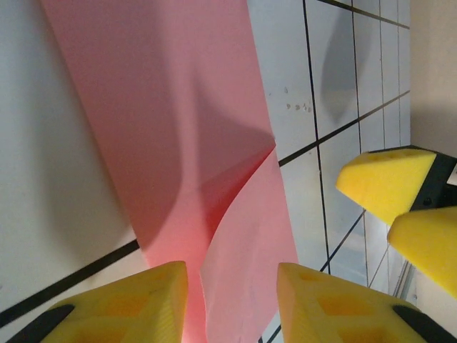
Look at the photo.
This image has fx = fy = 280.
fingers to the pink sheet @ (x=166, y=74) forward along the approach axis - 1.6 inches
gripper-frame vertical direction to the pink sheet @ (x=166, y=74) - up
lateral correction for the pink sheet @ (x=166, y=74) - left
